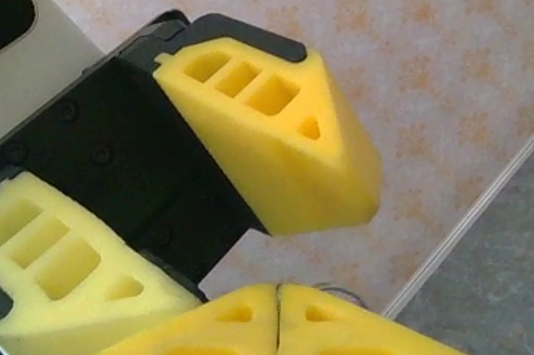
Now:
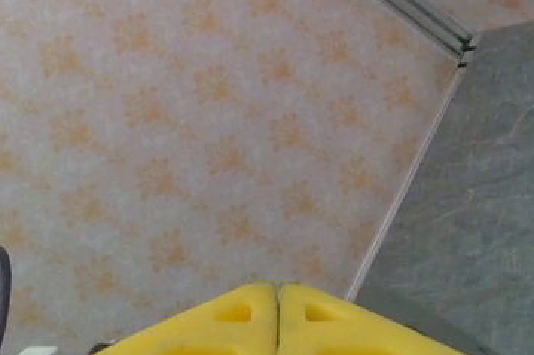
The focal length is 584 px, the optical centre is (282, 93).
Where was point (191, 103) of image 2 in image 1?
[328, 28]
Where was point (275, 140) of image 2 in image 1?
[403, 80]
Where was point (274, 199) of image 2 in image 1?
[390, 137]
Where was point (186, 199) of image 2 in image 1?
hidden
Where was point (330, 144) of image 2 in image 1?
[456, 94]
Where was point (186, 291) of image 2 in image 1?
hidden
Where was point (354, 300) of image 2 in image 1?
[451, 250]
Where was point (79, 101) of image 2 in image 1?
[224, 9]
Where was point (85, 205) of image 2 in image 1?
hidden
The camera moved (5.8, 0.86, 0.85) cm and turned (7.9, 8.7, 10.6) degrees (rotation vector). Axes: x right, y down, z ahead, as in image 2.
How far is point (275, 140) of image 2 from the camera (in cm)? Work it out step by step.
Match in image 1: (403, 80)
Lens distortion: small
With the camera's turn undone = (403, 80) rotated by (-7.9, -8.7, -10.6) degrees = (316, 146)
Shift in x = 316 - 275 = 41 px
Pixels from centre = 316 - 282 = 34 px
Depth = (focal length · move right - pixels from centre · move ahead) / shift = (584 · 5.8 - 34 · 0.85) / 41 = (3387.2 - 28.9) / 41 = 3358.3 / 41 = 81.9 cm
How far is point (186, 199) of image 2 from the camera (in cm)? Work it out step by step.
Match in image 1: hidden, so can't triangulate
Estimated depth ≈ 76.2 cm
